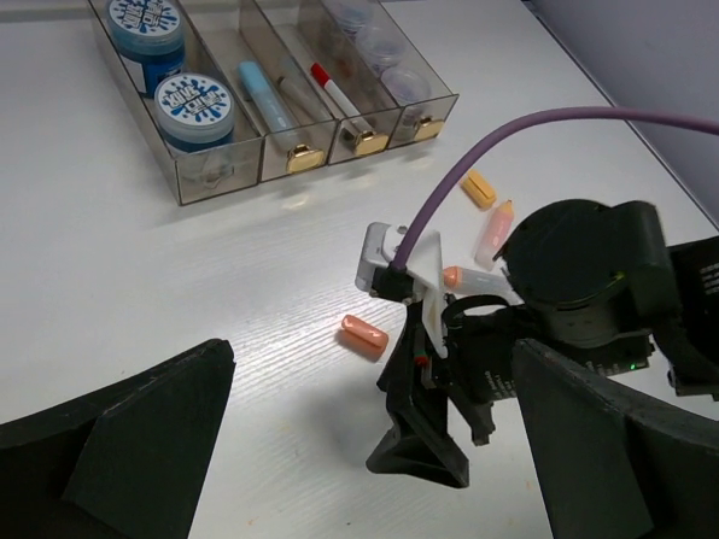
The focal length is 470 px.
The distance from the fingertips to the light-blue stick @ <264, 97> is 0.432 metres.
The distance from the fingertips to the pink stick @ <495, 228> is 0.404 metres.
